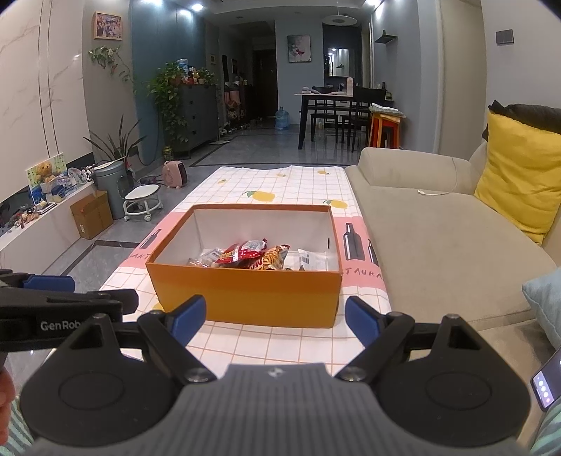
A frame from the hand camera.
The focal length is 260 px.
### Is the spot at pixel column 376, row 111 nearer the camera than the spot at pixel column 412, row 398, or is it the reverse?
spot at pixel column 412, row 398

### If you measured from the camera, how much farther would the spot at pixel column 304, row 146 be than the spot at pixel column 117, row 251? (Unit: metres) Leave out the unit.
2.1

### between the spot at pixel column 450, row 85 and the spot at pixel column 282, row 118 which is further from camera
spot at pixel column 282, row 118

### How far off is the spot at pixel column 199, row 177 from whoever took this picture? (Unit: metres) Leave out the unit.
2.4

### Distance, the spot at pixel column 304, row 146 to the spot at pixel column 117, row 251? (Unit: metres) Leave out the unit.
2.8

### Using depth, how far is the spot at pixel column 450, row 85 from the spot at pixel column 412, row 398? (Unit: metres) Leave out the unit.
2.8

